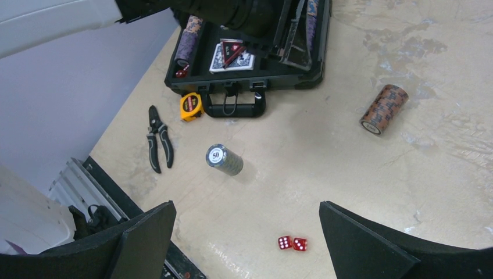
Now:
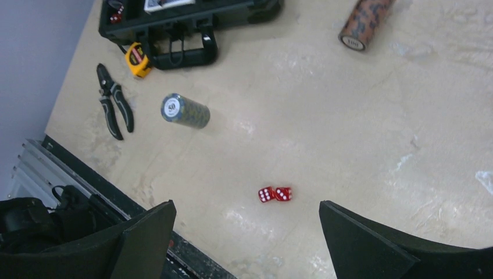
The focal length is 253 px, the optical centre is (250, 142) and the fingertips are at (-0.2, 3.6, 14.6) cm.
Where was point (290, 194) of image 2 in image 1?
[306, 245]
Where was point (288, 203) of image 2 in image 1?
[303, 253]
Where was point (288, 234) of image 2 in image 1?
out of view
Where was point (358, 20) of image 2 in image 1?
[376, 112]
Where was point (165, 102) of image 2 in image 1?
[210, 149]
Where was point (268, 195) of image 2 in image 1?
[286, 243]
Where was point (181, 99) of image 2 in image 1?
[225, 150]
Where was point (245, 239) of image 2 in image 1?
out of view
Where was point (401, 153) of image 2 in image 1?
[405, 224]
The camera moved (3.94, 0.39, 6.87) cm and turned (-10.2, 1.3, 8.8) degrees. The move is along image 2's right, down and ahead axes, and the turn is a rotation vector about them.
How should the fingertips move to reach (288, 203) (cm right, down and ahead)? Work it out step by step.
Match in image 1: (303, 253)
Lens distortion: small
With the camera's turn undone = (303, 253) rotated by (10.2, -1.3, -8.8) degrees = (306, 194)
Disparity in x = 306 - 288 = 18 px
Pixels from centre = 306 - 250 = 56 px
Depth = (focal length * move right - pixels from centre * move ahead) / disparity = (253 * 3.94 - 56 * 6.87) / 18 = (996.82 - 384.72) / 18 = 612.1 / 18 = 34.0 cm
Right of the camera = (x - centre x) * depth / focal length = (288 - 250) * 34.0 / 253 = 5.1 cm
Down from the camera = (y - centre y) * depth / focal length = (203 - 142) * 34.0 / 253 = 8.2 cm
From the fingertips = (right, down, depth) - fingertips = (5.1, 8.2, 34.0) - (-0.2, 3.6, 14.6) = (5.3, 4.6, 19.4) cm
Between the fingers? no
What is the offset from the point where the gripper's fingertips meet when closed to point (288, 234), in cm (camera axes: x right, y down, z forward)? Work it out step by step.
Match in image 1: out of view, so can't triangulate
Depth ≈ 32.7 cm
Right of the camera = (x - centre x) * depth / focal length = (288 - 250) * 32.7 / 253 = 4.9 cm
Down from the camera = (y - centre y) * depth / focal length = (234 - 142) * 32.7 / 253 = 11.9 cm
From the fingertips = (right, down, depth) - fingertips = (4.9, 11.9, 32.7) - (-0.2, 3.6, 14.6) = (5.1, 8.3, 18.1) cm
Between the fingers? no
